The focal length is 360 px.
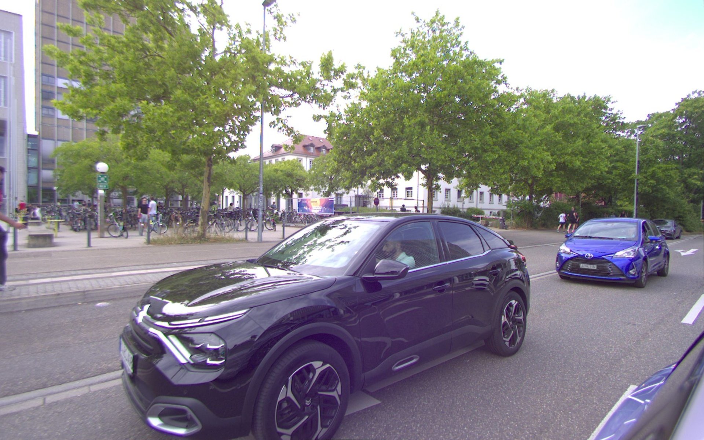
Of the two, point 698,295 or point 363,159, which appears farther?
point 363,159

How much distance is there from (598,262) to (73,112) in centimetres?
1355

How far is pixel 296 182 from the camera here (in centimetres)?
3599

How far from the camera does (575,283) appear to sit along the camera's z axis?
8.04 meters

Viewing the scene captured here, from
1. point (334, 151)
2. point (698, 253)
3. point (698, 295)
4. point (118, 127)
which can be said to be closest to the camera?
point (698, 295)

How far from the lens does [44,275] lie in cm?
660

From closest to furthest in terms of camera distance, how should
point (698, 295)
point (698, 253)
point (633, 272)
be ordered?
point (698, 295), point (633, 272), point (698, 253)

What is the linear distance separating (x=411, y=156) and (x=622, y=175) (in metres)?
30.3

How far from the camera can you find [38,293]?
5.45 m

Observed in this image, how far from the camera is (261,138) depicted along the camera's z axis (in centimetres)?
1356

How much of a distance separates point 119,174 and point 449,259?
21.7 meters

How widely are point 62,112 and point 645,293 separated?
14.4 meters

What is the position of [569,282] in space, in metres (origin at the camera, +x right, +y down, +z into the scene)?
(4.98, 1.45, 8.16)

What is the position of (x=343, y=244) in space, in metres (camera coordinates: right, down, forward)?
(-0.04, 0.27, 3.55)

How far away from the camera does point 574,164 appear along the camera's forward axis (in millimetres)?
25943

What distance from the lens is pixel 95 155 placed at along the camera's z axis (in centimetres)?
2158

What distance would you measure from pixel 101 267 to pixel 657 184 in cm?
3730

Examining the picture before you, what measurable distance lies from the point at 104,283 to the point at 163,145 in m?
7.29

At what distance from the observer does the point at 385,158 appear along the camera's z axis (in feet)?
64.5

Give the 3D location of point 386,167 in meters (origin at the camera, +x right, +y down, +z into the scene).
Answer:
(1.93, -2.30, 18.06)

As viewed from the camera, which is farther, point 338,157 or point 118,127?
point 338,157

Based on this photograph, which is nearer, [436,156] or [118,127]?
[118,127]

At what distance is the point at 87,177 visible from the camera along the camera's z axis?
880 inches
